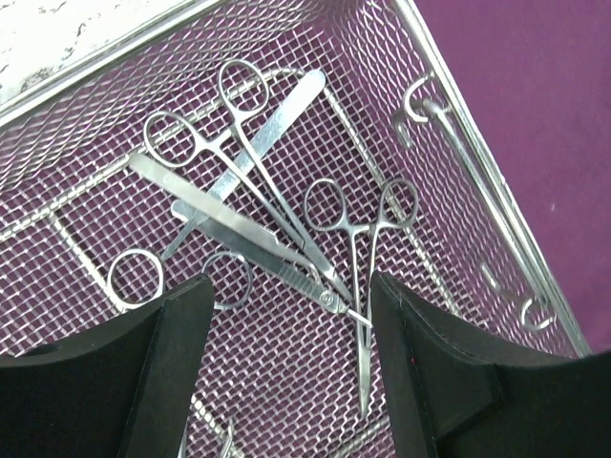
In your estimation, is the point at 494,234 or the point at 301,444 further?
the point at 301,444

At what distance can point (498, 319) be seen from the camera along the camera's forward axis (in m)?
0.218

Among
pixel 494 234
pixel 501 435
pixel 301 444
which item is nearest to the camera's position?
pixel 501 435

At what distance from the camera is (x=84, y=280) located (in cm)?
18.8

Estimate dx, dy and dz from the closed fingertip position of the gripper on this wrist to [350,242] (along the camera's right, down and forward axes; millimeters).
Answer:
(30, -14, 58)

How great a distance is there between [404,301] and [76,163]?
170 mm

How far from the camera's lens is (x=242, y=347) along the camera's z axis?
20.8 centimetres

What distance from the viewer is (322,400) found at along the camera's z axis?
0.721 feet

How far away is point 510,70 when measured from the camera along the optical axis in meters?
0.226

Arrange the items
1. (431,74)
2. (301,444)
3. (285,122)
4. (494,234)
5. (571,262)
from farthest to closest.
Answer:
(571,262) → (301,444) → (285,122) → (494,234) → (431,74)

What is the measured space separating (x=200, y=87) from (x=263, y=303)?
0.387 ft

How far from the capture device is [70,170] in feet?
0.598

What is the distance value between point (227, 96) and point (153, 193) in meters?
0.062

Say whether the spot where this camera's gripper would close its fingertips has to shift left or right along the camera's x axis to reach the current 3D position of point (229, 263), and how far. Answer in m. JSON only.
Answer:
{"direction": "left", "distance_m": 0.035}

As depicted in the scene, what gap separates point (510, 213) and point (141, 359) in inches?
5.83

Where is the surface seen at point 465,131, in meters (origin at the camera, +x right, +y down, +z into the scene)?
(0.063, -0.041, 0.150)

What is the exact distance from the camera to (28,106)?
12.4 cm

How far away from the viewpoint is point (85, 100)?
146 mm

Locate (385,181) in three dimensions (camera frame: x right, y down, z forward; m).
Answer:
(0.043, -0.029, 0.211)

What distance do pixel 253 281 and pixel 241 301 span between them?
0.042 feet

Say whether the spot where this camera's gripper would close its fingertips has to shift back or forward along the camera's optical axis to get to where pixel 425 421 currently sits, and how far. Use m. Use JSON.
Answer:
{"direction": "back", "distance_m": 0.067}

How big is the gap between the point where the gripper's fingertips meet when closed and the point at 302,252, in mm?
59

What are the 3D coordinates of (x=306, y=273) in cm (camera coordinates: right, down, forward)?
(-0.1, 2.2, 21.0)

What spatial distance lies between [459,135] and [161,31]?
0.117 m

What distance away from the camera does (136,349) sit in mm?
81

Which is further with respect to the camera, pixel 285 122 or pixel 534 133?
pixel 534 133

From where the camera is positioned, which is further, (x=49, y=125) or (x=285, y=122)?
(x=285, y=122)
